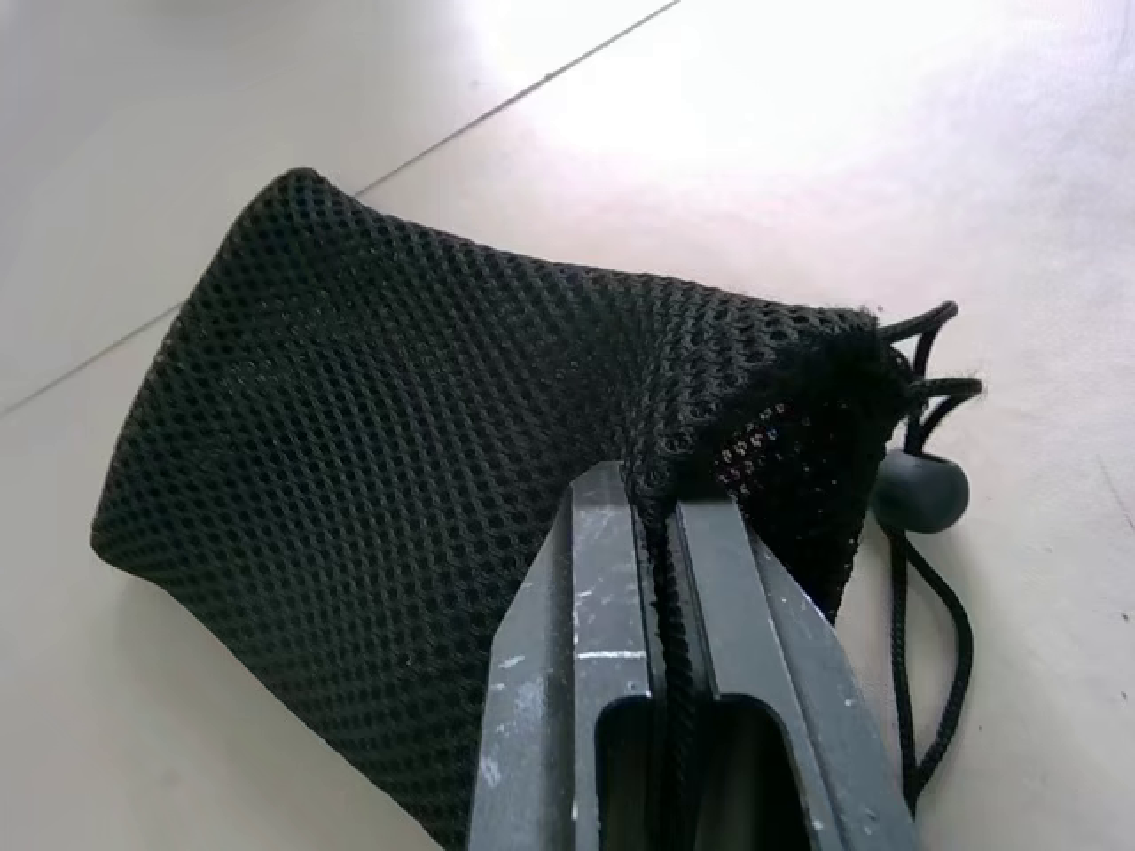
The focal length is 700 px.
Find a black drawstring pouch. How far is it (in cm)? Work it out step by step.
Position in the image: (376, 398)
Opposite edges: (368, 775), (589, 268)
Apparent size = sqrt((589 - 368)**2 + (775 - 268)**2) = 553 px
True size ~ 8.7 cm
Distance = focal length * true size / apparent size = 700 * 8.7 / 553 = 11.0 cm
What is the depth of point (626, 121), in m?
0.177
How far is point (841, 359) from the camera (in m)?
0.083
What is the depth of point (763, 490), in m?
0.084
